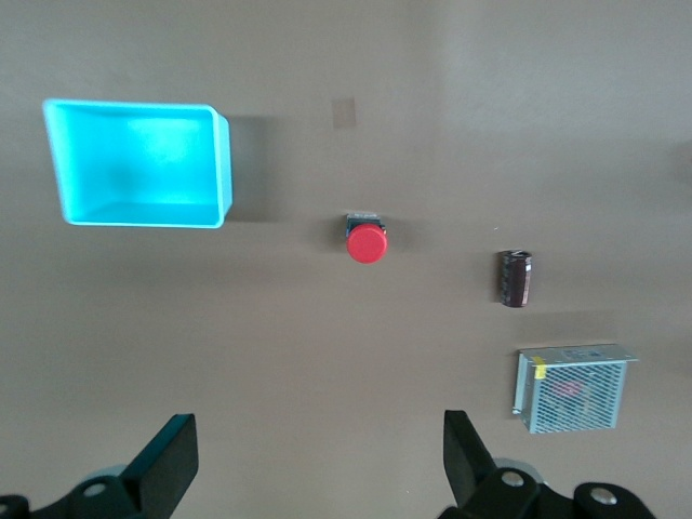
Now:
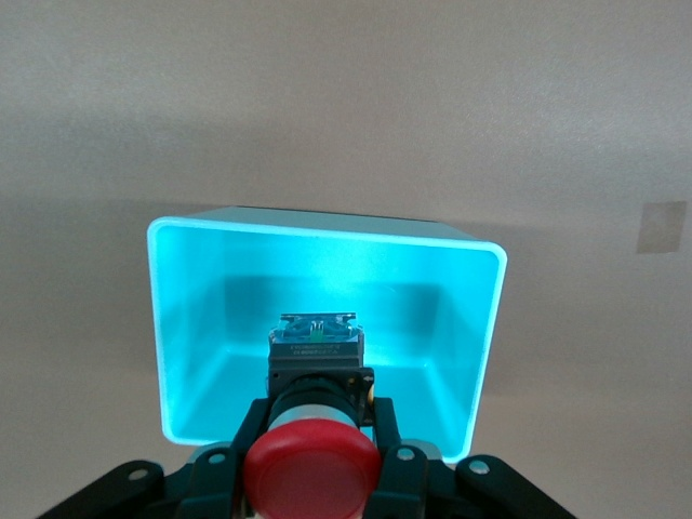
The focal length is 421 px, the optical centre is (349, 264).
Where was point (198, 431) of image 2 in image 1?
[91, 219]
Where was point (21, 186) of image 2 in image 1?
out of view
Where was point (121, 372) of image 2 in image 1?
[57, 219]
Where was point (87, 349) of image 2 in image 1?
[35, 205]
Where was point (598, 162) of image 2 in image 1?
[302, 75]
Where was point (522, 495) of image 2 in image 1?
on the gripper
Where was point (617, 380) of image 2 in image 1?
[345, 205]
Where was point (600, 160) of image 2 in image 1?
[303, 74]
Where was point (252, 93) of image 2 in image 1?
[112, 46]
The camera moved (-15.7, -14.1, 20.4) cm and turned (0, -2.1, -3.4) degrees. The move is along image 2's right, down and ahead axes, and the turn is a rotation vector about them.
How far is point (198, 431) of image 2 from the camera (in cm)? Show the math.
Match in image 1: (91, 219)
Lens distortion: small
Without the rotation = (91, 219) rotated by (0, 2.1, 3.4) degrees = (115, 206)
Parallax in y = 206 − 431 = -225 px
Pixels from centre = 206 − 264 = -58 px
Depth = (focal length × move down − pixels from centre × move ahead) / parallax = (421 × (-14.1) − (-58) × 20.4) / (-225) = (-5936.1 − (-1183.2)) / (-225) = -4752.9 / (-225) = 21.1 cm
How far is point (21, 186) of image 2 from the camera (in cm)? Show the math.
Match in image 1: out of view, so can't triangulate
Depth by eye ≈ 23.8 cm
